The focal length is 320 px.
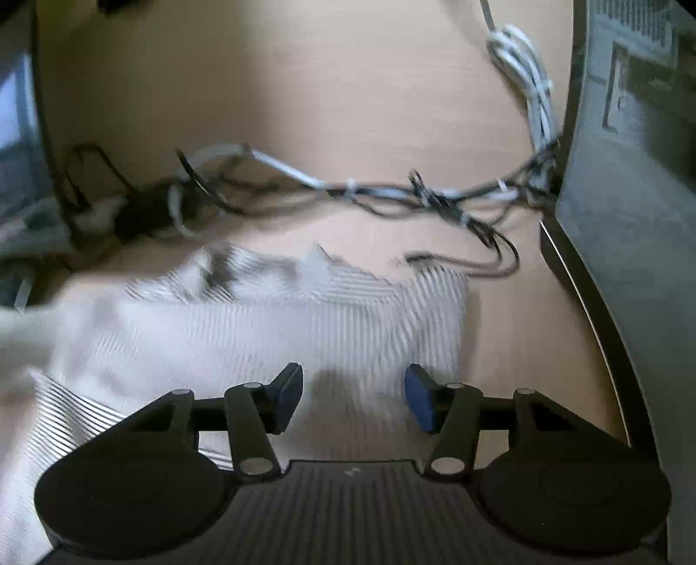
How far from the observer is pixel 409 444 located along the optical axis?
0.146 metres

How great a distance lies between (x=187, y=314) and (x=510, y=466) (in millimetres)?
210

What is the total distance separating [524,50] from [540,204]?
154 mm

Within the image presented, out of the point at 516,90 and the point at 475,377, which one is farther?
the point at 516,90

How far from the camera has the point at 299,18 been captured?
0.219 m

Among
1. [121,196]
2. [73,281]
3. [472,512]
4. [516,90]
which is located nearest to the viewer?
[472,512]

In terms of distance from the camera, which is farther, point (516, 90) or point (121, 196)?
point (121, 196)

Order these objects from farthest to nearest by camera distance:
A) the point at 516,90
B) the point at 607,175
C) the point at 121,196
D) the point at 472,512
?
the point at 121,196 > the point at 516,90 > the point at 607,175 > the point at 472,512

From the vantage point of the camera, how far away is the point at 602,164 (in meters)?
0.167

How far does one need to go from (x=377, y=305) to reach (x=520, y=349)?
3.86 inches

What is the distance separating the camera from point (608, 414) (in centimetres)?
14.7

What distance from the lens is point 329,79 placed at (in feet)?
0.855

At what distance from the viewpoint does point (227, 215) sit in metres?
0.330

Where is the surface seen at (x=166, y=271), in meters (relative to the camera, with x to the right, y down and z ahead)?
(-0.177, -0.023, 0.272)

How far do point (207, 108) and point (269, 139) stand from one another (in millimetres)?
83

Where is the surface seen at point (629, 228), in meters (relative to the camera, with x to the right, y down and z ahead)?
(0.171, -0.042, 0.147)

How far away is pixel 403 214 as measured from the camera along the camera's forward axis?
308mm

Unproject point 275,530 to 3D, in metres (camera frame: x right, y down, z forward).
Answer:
(-0.012, 0.036, 0.040)

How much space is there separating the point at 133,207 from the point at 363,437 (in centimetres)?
35.9

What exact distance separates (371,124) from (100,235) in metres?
0.361

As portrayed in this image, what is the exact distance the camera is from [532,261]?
0.251 m

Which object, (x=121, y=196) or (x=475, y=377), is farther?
(x=121, y=196)

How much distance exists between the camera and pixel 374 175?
318 mm
